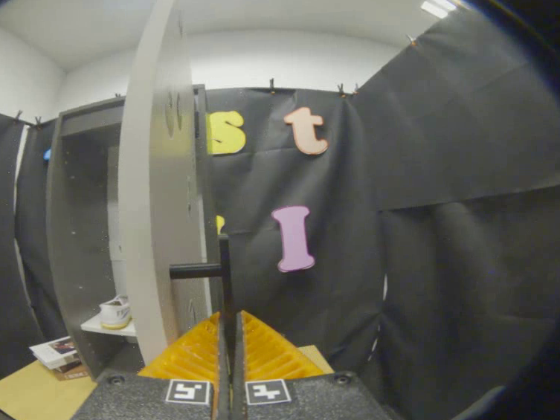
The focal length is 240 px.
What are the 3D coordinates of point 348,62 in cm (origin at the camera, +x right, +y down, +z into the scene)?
(60.7, -130.5, 151.3)

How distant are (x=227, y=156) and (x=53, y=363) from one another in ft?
3.77

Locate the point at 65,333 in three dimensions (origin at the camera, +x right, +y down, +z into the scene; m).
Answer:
(-0.964, 0.660, 0.649)

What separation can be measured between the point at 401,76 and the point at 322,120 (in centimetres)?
49.1

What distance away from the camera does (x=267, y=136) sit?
3.506 ft

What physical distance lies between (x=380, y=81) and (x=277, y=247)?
40.00 inches

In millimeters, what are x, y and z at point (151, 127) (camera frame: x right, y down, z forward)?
(-59, -47, 99)

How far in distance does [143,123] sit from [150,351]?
0.13 metres

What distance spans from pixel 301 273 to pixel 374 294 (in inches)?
15.25

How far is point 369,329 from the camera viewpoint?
1.01 m

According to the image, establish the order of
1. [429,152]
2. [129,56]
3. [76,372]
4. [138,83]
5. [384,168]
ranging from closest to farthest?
[138,83] → [76,372] → [429,152] → [384,168] → [129,56]

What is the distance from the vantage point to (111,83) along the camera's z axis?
4.015 ft

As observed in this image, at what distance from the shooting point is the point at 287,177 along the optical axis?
1.06 m

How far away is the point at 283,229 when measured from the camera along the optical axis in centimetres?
102.2

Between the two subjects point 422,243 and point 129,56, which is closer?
point 422,243

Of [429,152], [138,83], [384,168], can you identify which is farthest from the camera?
[384,168]

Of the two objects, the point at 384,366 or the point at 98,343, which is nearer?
the point at 98,343

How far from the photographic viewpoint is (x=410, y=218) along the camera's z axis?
89.8cm

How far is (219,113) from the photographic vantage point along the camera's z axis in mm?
1035

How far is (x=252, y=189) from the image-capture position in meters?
1.01

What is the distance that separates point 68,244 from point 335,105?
4.205 feet

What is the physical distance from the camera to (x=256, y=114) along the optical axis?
107.5cm

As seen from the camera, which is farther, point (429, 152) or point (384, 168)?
point (384, 168)
